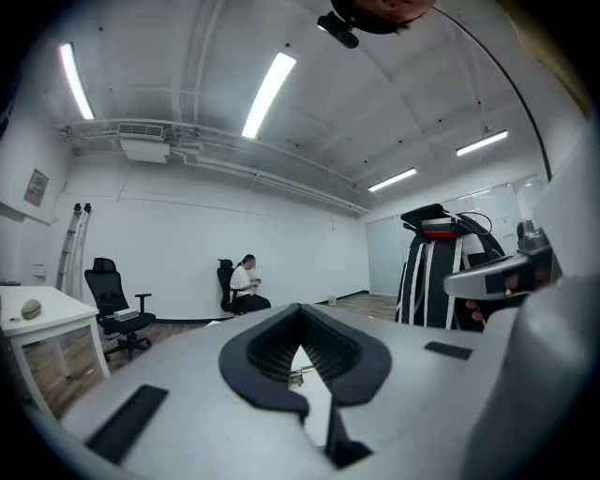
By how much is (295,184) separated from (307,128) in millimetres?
1220

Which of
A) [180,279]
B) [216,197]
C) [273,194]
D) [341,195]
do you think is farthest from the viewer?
[341,195]

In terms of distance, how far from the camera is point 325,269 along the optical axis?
354.8 centimetres

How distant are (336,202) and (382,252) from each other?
201.8cm

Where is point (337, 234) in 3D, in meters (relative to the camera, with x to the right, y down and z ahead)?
(1.102, -0.075, 4.036)

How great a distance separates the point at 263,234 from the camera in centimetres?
283.1

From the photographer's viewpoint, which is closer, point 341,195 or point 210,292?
point 210,292

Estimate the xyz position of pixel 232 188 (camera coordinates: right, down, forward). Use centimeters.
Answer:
(-135.2, -98.0, 262.0)

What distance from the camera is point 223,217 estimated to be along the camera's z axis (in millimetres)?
2440

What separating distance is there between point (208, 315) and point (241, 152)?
3.113 metres

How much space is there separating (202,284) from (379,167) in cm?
489.6

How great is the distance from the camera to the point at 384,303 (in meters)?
2.847

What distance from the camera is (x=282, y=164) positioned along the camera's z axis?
3.047 m

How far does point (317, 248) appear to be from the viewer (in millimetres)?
3525

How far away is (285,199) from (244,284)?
214.9 centimetres

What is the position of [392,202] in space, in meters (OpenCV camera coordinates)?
(2.797, -1.065, 3.743)

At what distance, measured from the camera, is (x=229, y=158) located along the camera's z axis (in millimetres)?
2355

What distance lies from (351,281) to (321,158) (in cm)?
358.5

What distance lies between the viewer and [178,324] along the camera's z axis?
1.649 metres

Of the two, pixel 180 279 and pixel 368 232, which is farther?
pixel 368 232

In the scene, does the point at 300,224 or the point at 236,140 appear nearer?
the point at 236,140

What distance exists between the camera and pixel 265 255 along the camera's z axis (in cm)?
276.6

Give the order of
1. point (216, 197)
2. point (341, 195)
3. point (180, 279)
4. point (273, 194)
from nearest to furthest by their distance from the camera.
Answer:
point (180, 279) < point (216, 197) < point (273, 194) < point (341, 195)
